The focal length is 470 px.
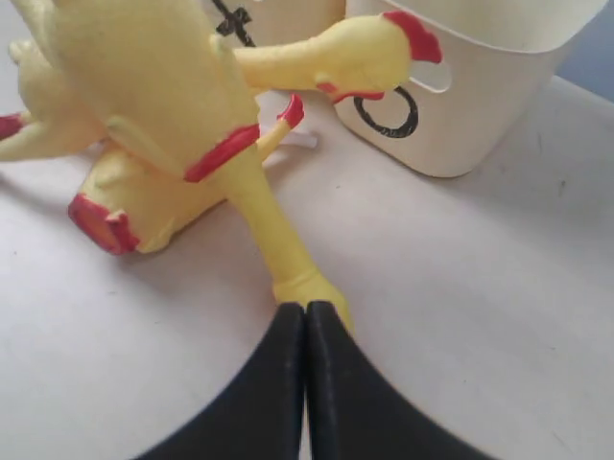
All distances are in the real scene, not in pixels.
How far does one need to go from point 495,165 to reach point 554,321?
0.158 meters

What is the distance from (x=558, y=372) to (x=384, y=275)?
133 millimetres

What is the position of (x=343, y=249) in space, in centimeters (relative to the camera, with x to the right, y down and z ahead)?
(3.0, 3.0, 37.0)

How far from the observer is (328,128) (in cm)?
45.5

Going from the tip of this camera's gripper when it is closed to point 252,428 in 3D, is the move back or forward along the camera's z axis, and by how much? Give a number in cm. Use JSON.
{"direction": "back", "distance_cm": 5.4}

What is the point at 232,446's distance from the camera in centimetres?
6.1

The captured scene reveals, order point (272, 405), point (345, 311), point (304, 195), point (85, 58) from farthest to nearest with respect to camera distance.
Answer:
point (304, 195) → point (345, 311) → point (85, 58) → point (272, 405)

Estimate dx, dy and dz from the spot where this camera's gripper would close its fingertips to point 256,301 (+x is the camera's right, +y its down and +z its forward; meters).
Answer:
(-0.034, 0.031, 0.214)

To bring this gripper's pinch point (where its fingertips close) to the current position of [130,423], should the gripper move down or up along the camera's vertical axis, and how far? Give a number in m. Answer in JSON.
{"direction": "down", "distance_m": 0.091}

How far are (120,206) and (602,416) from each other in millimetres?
341

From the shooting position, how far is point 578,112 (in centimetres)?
51.4

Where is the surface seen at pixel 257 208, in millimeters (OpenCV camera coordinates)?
(-27, -2, 267)

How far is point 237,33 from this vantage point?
478mm

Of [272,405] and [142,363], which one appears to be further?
[142,363]

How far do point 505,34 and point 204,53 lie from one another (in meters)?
0.430

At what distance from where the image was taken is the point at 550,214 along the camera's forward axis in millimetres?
417

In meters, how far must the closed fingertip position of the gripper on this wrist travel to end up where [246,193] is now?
0.153

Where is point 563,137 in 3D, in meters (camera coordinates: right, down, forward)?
(0.262, -0.076, 0.485)

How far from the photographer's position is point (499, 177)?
43.9 cm

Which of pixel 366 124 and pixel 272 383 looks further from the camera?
pixel 366 124

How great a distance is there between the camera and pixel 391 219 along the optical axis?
1.291 feet

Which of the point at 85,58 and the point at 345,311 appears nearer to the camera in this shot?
the point at 85,58

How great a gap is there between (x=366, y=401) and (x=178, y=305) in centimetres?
27.2

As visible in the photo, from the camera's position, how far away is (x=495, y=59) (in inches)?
12.50

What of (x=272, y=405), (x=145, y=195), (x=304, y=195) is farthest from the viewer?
(x=304, y=195)

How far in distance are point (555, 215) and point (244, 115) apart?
0.303 m

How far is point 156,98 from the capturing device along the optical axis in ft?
0.792
